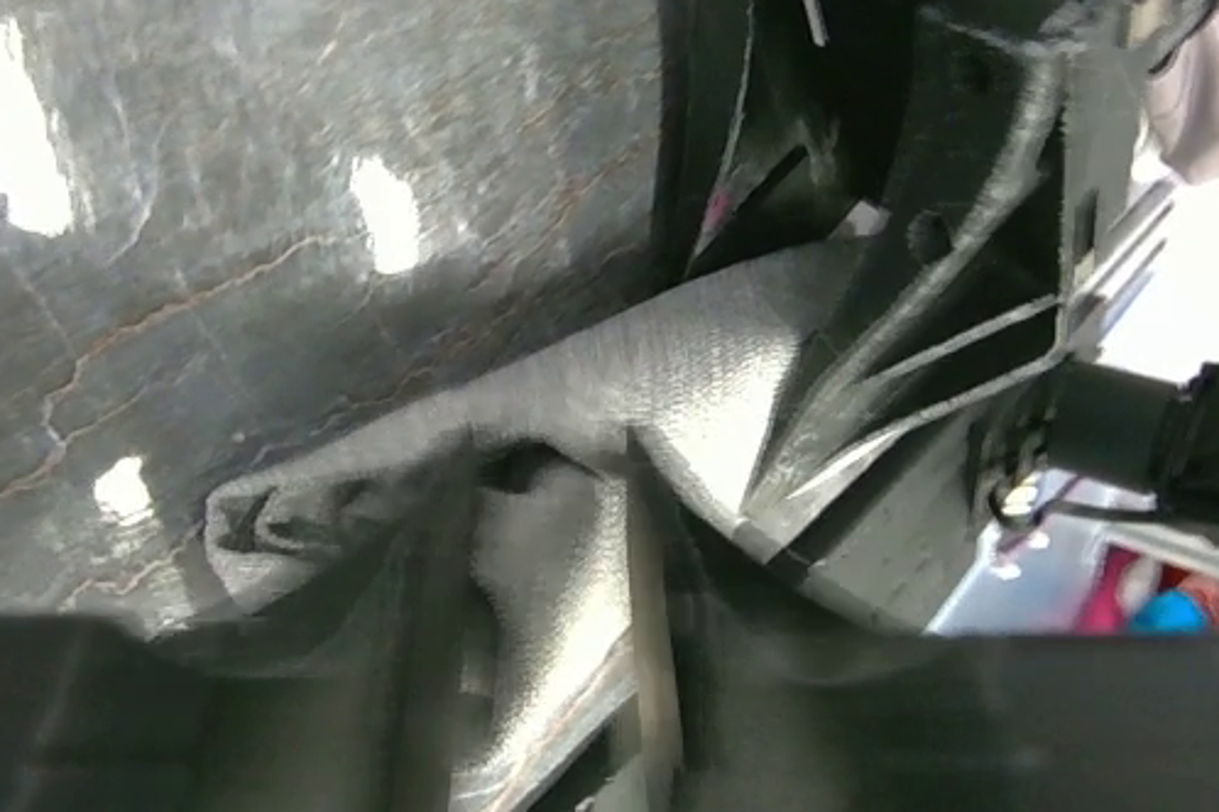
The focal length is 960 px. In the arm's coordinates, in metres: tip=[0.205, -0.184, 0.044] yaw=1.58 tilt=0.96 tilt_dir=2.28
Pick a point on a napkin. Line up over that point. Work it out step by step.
Napkin: pixel (571, 399)
Going straight down, the gripper lands at: (386, 382)
Offset right in the image ≈ 0.026 m
Offset up in the image ≈ -0.006 m
Image right, in the arm's axes = (cos(yaw), sin(yaw)) = (cos(1.58), sin(1.58)) = (-0.009, 1.000)
Image up, in the arm's axes = (-sin(yaw), cos(yaw)) = (-1.000, -0.009)
Move = offset right × image right + offset up × image up = 0.026 × (-0.009, 1.000) + (-0.006) × (-1.000, -0.009) = (0.006, 0.026) m
Target = tip + move = (0.205, -0.184) + (0.006, 0.026) = (0.211, -0.158) m
Distance to move = √(0.006² + 0.026²) = 0.027 m
Lined up before the move (within 0.02 m)? 0.027 ≥ 0.02, so no
